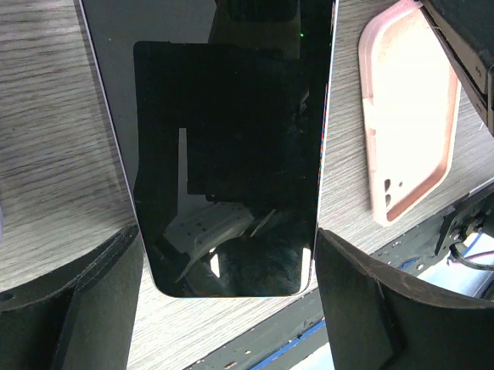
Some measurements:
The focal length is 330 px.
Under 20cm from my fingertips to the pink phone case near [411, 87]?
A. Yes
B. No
A
